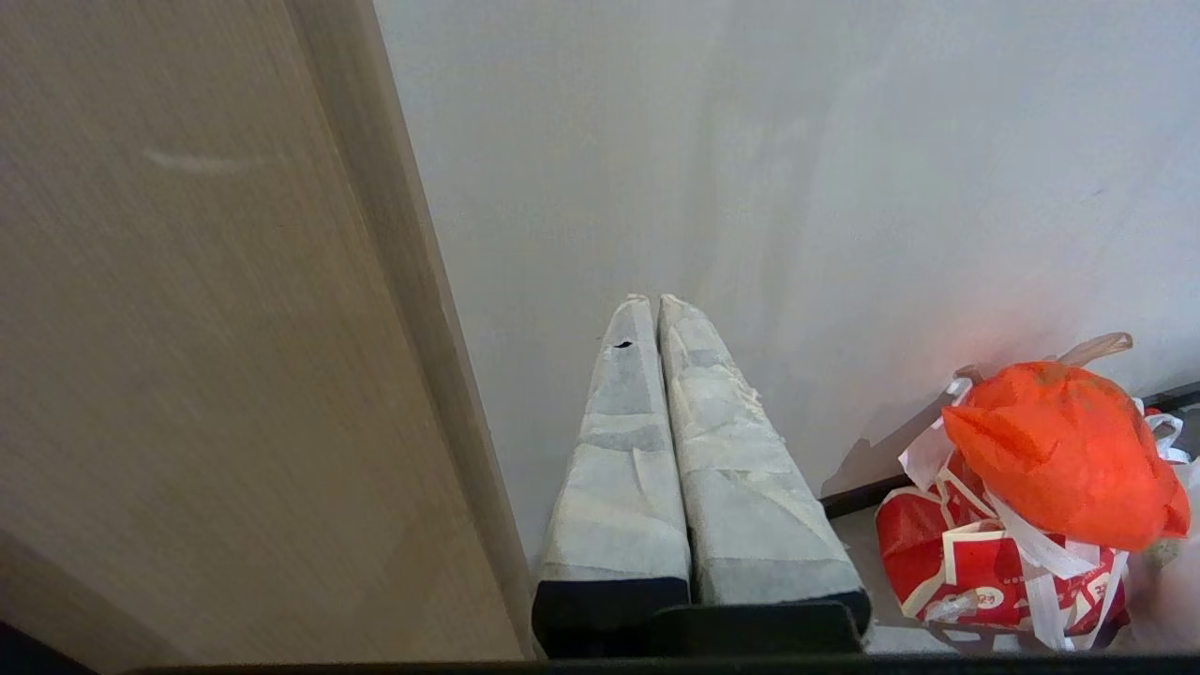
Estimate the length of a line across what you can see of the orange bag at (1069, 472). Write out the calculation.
Physical span ≈ 19.1 cm
Edge pixels: (1030, 363), (1094, 543)
Span in pixels = sqrt((1094 - 1030)^2 + (543 - 363)^2) = 191 px
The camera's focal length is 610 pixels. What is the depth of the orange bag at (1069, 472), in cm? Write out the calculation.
Distance from the camera = focal length * physical span / span in pixels = 610 * 19.1 / 191 = 61.0 cm
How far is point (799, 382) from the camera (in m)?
0.629
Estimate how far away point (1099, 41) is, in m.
0.450
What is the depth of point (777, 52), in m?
0.384
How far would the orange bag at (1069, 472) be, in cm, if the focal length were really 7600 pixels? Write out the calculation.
Distance from the camera = focal length * physical span / span in pixels = 7600 * 19.1 / 191 = 760.0 cm
